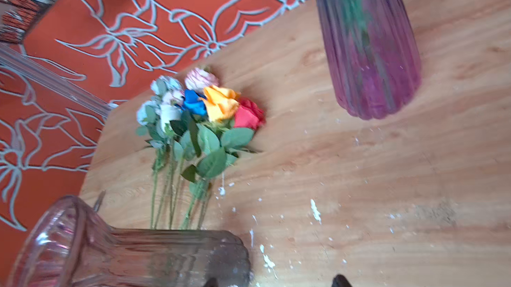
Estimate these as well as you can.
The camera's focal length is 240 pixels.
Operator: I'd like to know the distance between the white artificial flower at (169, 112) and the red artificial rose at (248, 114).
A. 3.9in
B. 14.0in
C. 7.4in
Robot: C
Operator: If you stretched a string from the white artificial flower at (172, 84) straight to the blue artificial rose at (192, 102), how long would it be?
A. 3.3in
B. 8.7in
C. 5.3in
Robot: C
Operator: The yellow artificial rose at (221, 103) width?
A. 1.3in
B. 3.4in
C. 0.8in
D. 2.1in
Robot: D
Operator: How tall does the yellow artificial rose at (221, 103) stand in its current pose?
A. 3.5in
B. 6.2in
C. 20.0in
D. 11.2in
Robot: A
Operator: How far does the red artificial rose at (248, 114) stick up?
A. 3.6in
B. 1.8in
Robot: B
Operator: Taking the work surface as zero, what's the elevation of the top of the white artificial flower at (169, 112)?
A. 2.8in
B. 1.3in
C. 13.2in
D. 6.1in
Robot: A
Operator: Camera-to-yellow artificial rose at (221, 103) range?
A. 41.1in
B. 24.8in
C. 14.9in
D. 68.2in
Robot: C
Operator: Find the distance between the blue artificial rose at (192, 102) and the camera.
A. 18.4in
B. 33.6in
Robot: A
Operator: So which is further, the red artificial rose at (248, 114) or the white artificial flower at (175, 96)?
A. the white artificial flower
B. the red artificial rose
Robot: A
